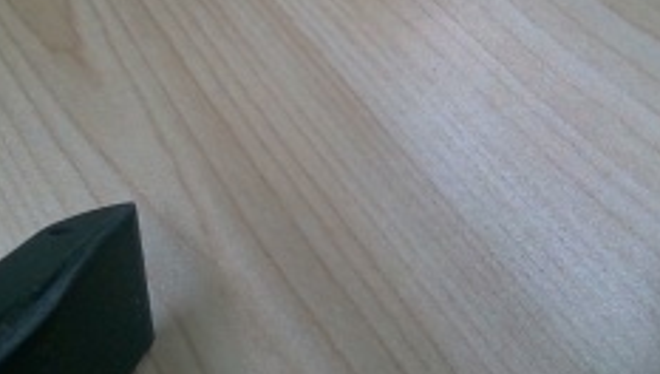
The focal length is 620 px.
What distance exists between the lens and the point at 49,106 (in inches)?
1.36

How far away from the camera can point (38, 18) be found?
0.123 feet

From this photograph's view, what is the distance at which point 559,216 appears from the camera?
27mm

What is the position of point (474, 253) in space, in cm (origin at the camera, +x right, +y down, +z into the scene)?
(0.7, 0.3, 2.7)

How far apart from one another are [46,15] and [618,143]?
33 mm

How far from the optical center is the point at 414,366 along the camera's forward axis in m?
0.026

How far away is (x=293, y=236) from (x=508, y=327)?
0.010 metres

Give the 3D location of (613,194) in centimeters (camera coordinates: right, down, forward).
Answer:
(1.3, 0.0, 2.7)

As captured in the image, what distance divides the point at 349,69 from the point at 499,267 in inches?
0.51

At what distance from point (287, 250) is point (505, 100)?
1.3 cm

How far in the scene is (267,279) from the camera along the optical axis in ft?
0.093

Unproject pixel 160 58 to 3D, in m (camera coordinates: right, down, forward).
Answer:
(-0.009, -0.007, 0.035)

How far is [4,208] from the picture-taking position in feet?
0.106

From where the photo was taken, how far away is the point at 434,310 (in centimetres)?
2.6

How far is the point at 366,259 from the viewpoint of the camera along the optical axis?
28 millimetres

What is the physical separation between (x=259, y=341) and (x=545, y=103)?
1.8 cm

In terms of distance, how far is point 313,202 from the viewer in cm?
3.0
